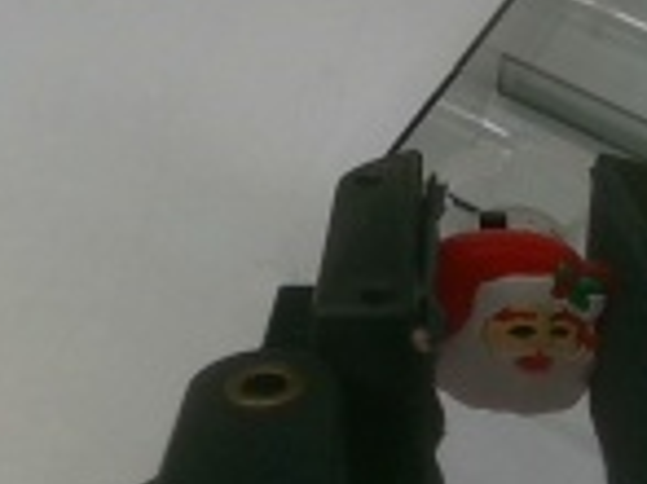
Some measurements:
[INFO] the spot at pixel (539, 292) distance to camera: 9.0 centimetres
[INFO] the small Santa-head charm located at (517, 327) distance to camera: 9.2 centimetres
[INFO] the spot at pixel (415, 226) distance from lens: 9.1 centimetres
